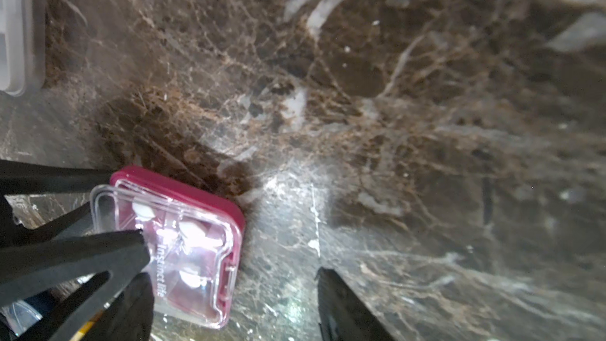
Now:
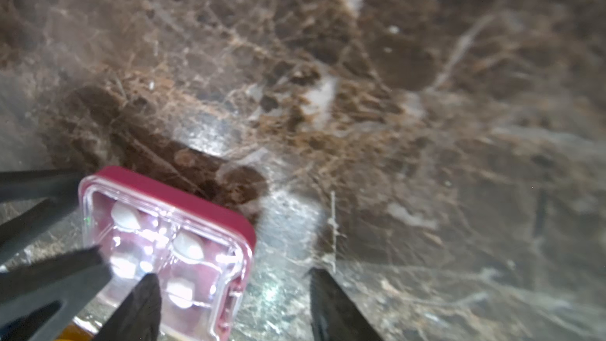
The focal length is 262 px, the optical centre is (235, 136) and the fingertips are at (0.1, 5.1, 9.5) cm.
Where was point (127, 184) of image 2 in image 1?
[143, 180]
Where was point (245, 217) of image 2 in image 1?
[240, 206]
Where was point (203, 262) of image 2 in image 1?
[204, 245]
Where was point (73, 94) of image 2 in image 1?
[106, 105]
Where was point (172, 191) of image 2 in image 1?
[180, 184]
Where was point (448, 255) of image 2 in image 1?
[414, 240]
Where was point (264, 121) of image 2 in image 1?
[252, 124]
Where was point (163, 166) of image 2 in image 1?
[175, 163]
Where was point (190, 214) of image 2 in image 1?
[191, 204]
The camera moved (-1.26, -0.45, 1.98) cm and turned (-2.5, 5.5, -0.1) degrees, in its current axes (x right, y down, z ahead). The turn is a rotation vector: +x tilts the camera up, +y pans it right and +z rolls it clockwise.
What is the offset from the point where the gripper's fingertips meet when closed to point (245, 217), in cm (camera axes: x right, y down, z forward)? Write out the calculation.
In image 1: (240, 206)
Lens distortion: small
Corrected for the turn = (240, 206) rotated by (2.5, -5.5, 0.1) degrees = (215, 194)
Shift in x = 215 - 245 = -30 px
Pixels from centre = 215 - 235 = -20 px
Depth = (focal length * move right - pixels from centre * move ahead) / shift = (262 * (-1.26) - (-20) * 1.98) / (-30) = (-330.12 - (-39.6)) / (-30) = -290.52 / (-30) = 9.7 cm
Right of the camera ≈ 0.4 cm
Down from the camera ≈ 2.8 cm
From the fingertips = (right, down, depth) - fingertips = (0.4, 2.8, 9.7) - (0.1, 5.1, 9.5) = (0.3, -2.3, 0.2) cm
Between the fingers? no
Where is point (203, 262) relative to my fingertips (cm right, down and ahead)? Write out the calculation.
In image 1: (204, 245)
Lens distortion: small
Corrected for the turn = (204, 245) rotated by (2.5, -5.5, 0.1) degrees = (179, 233)
Shift in y = 233 - 262 = -29 px
Pixels from centre = 233 - 136 = 97 px
Depth = (focal length * move down - pixels from centre * move ahead) / shift = (262 * (-0.45) - 97 * 1.98) / (-29) = (-117.9 - 192.06) / (-29) = -309.96 / (-29) = 10.7 cm
Right of the camera ≈ -1.3 cm
Down from the camera ≈ 4.8 cm
From the fingertips = (right, down, depth) - fingertips = (-1.3, 4.8, 10.7) - (0.1, 5.1, 9.5) = (-1.4, -0.3, 1.2) cm
Between the fingers? maybe
